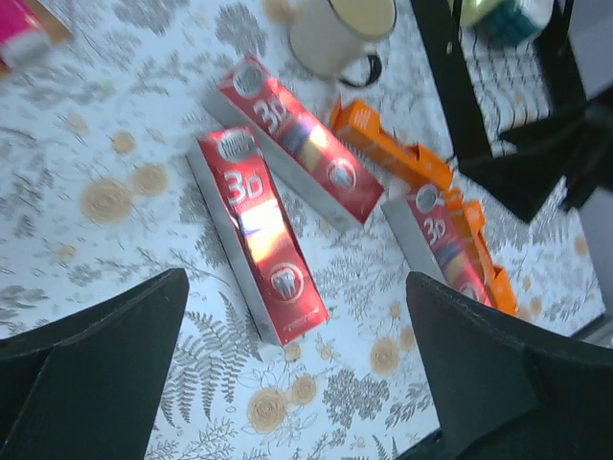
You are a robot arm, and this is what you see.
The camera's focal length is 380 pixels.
To reach the cream mug, what x, y, z offset in cm should be added to the fingertip position? Axes are the camera's: x right, y down, z forward. [3.5, -21.5, 21.8]
